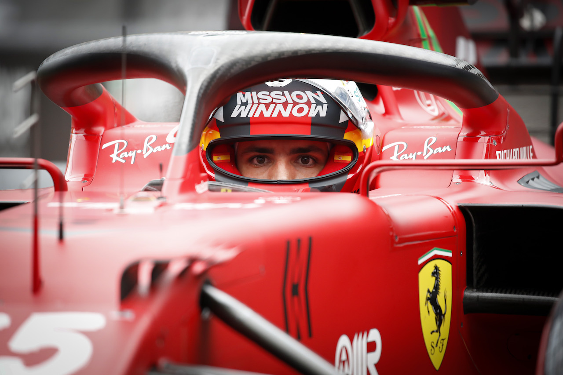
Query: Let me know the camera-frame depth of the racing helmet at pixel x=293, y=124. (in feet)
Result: Looking through the camera, the racing helmet at pixel x=293, y=124 is about 4.2 ft away.
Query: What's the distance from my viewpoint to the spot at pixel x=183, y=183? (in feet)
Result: By my estimate, the spot at pixel x=183, y=183 is 2.8 ft from the camera.
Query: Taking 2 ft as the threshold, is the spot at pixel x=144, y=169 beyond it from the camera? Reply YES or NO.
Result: YES
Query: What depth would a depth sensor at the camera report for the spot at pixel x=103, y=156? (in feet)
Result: From the lens, the spot at pixel x=103, y=156 is about 4.5 ft away.
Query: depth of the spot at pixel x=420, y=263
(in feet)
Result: Seen from the camera, the spot at pixel x=420, y=263 lies at a depth of 3.1 ft.
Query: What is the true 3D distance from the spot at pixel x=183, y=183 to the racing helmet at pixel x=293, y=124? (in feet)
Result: The distance separating the spot at pixel x=183, y=183 and the racing helmet at pixel x=293, y=124 is roughly 1.5 ft.
